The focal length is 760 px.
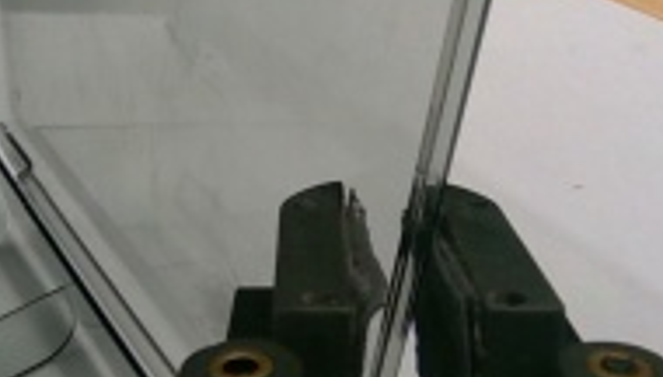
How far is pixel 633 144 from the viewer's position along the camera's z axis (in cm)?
30.0

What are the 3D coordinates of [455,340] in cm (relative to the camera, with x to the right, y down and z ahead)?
(1.3, 1.6, 8.0)

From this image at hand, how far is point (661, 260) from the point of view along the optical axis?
0.252 meters

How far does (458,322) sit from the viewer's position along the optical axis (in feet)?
0.260

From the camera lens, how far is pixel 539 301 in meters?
0.077

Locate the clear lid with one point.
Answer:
(214, 50)

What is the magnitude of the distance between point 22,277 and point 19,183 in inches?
1.68

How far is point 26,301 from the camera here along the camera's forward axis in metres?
0.245

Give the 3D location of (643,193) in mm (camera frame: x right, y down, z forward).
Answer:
(114, 2, 278)

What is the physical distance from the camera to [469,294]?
3.11 inches

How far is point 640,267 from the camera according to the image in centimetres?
25.0

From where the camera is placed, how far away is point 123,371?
223 millimetres

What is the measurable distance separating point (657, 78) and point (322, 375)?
0.986 feet

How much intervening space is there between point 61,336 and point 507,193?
162 mm
